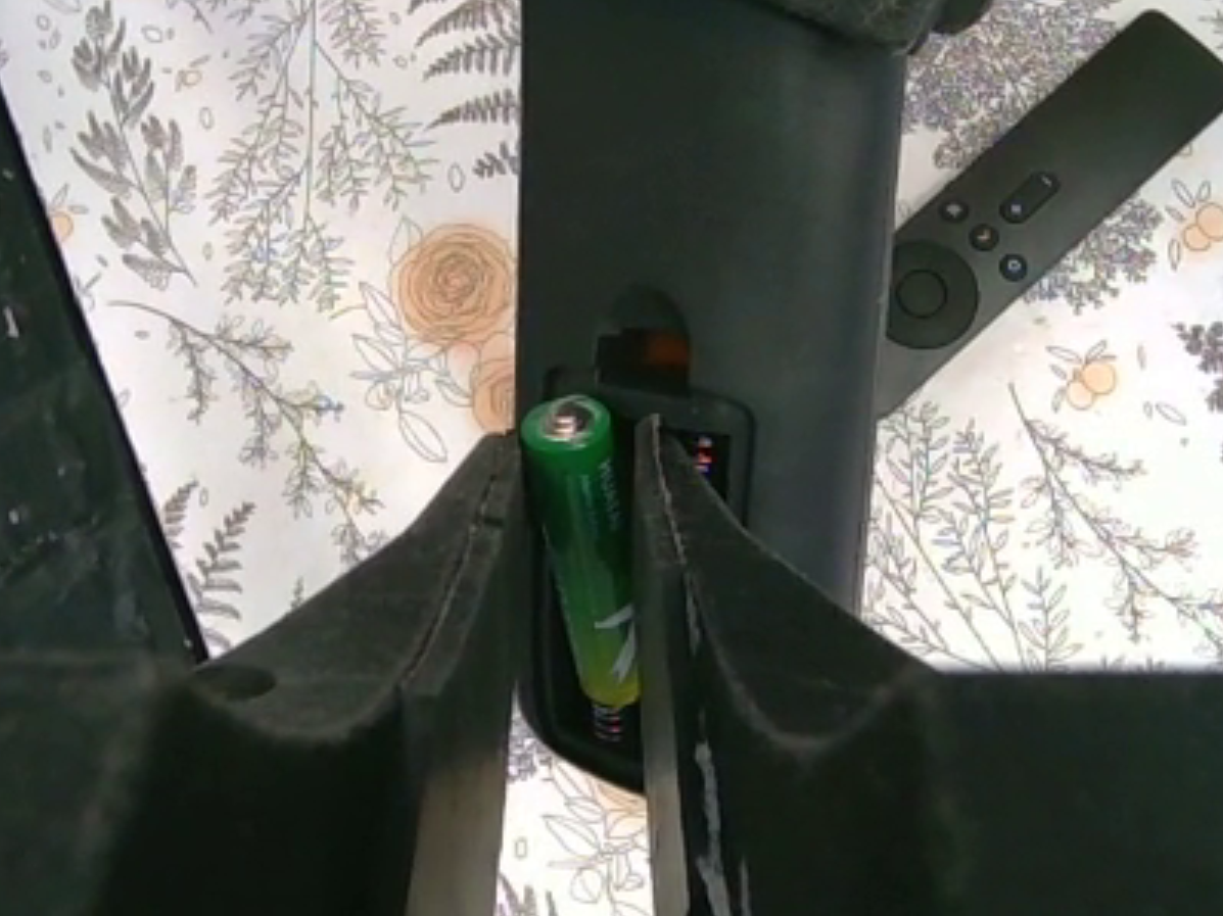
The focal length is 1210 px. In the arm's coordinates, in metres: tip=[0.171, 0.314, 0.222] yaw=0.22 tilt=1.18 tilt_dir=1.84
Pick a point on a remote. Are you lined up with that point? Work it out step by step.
Remote: pixel (712, 78)
Spot straight below the gripper: (578, 459)
Error right in the image ≈ 0.018 m
Error up in the image ≈ 0.037 m
Image right, in the arm's axes = (cos(yaw), sin(yaw)) = (cos(0.22), sin(0.22)) = (0.976, 0.218)
Image up, in the arm's axes = (-sin(yaw), cos(yaw)) = (-0.218, 0.976)
Move = error right × image right + error up × image up = 0.018 × (0.976, 0.218) + 0.037 × (-0.218, 0.976) = (0.010, 0.040) m
Goal = tip + move = (0.171, 0.314) + (0.010, 0.040) = (0.181, 0.354) m
Length of the move = √(0.010² + 0.040²) = 0.041 m
Lined up (within 0.02 m)? 0.041 ≥ 0.02, so no
